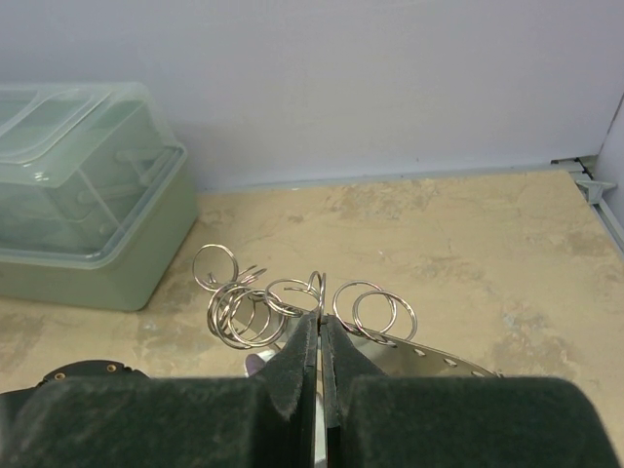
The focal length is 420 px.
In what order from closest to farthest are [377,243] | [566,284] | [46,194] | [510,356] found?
[46,194] < [510,356] < [566,284] < [377,243]

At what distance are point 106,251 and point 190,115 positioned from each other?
0.265 m

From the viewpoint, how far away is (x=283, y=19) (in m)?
0.526

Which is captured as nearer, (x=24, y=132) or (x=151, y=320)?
(x=24, y=132)

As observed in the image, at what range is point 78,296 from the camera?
512 millimetres

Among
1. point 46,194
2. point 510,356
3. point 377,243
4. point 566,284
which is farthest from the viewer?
point 377,243

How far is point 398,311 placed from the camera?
19.01 inches

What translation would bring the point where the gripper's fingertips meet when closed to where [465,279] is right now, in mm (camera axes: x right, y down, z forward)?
(182, 26, 353)

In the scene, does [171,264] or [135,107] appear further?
[171,264]

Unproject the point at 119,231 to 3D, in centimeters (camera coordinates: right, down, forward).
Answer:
(-20.6, -0.2, 45.9)

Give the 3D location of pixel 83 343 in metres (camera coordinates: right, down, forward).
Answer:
(-0.272, 0.131, 0.508)

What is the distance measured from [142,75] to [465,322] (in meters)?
0.525

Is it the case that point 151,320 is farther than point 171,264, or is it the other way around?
point 171,264

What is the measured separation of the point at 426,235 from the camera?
55.8 centimetres

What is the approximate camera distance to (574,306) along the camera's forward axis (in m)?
0.455

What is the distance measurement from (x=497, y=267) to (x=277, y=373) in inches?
18.87

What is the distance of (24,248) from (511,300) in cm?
53.6

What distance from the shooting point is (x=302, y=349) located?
10.4cm

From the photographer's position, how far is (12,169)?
0.398 metres

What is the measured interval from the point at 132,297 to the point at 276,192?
26.3cm

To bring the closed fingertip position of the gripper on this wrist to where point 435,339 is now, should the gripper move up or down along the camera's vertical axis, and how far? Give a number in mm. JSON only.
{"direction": "down", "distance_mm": 86}

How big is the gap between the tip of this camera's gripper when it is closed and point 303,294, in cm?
37.1

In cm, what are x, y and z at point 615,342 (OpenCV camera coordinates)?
(31.3, 11.2, 42.0)

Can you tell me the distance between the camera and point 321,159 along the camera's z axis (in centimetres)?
66.9

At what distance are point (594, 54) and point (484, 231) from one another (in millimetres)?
269

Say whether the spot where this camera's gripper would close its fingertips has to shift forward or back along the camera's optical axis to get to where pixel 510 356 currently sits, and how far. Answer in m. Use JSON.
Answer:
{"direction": "forward", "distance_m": 0.279}

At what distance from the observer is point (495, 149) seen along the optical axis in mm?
642
